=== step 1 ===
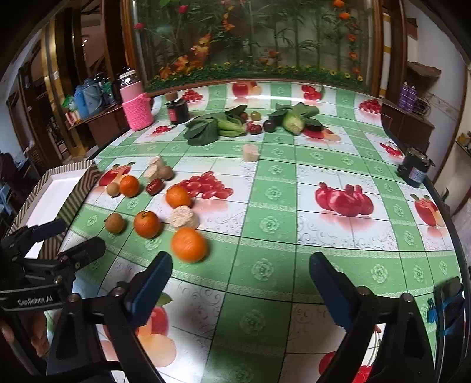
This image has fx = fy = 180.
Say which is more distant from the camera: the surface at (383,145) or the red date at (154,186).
surface at (383,145)
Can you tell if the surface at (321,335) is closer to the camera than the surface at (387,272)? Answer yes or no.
yes
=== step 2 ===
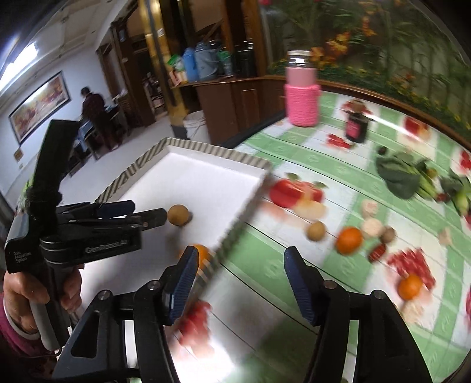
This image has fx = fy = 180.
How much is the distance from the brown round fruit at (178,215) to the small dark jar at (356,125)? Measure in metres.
0.375
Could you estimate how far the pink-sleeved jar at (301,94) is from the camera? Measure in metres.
0.326
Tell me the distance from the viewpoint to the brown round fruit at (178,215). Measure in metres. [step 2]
0.214
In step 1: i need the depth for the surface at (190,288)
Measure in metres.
0.148
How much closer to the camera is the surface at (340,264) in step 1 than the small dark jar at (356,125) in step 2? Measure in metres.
0.144
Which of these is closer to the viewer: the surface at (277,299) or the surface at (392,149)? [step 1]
surface at (277,299)
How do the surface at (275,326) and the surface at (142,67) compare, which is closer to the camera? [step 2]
surface at (275,326)
